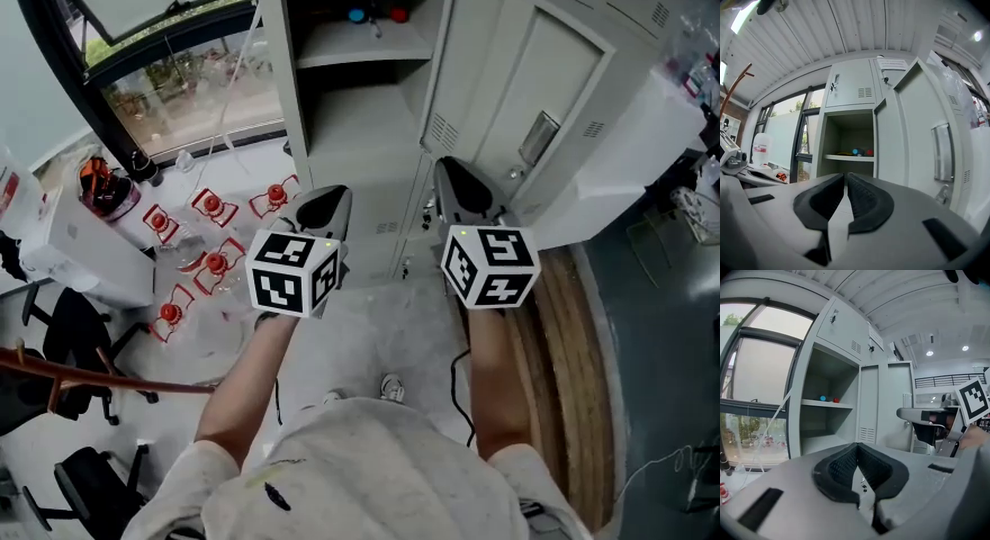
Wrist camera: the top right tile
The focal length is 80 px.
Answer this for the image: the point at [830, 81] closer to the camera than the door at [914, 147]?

no

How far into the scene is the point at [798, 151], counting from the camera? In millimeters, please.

~1150 mm

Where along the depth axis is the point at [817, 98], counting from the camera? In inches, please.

~57.4 in

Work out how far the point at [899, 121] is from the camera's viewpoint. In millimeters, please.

~194 mm

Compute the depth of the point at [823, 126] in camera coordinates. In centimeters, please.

~37.2 cm

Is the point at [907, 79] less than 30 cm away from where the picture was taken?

yes

